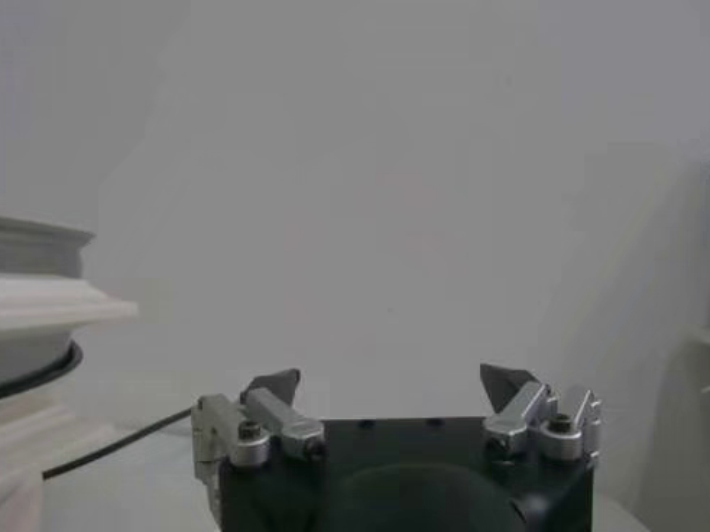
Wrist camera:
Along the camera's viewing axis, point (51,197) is fifty-four centimetres out.
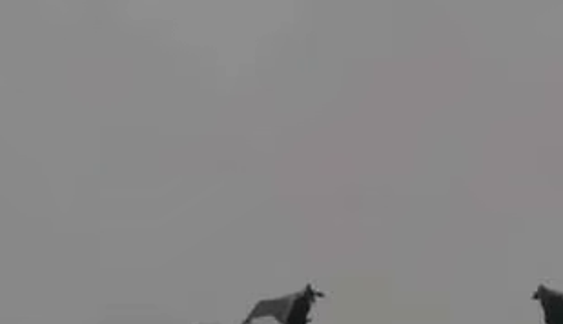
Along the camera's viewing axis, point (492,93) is fifty-four centimetres out.
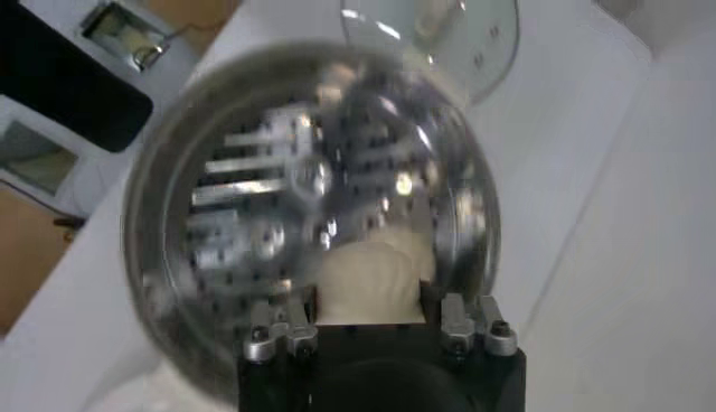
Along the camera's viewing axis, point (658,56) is sixty-two centimetres out.
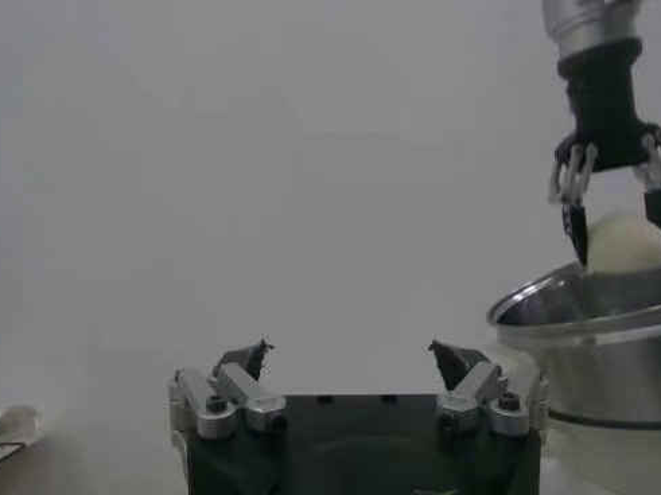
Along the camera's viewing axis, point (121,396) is sixty-four centimetres out.
